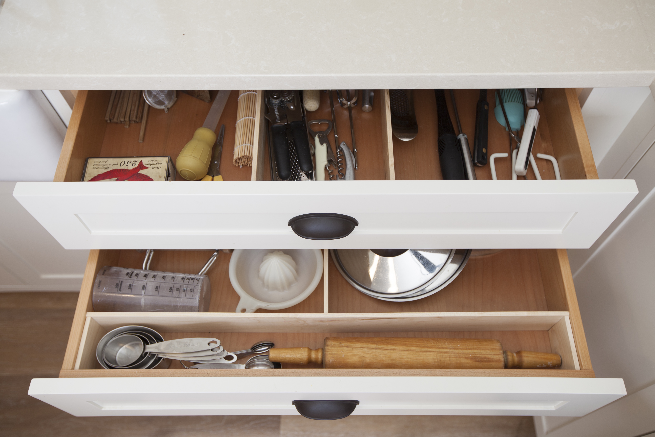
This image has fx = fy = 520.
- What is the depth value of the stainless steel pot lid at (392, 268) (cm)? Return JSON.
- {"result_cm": 79.8}
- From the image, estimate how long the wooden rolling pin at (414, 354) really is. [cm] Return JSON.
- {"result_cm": 39.2}
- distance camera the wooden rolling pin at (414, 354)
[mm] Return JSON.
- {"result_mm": 696}
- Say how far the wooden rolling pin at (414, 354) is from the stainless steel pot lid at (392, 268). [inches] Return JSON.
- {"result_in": 5.8}
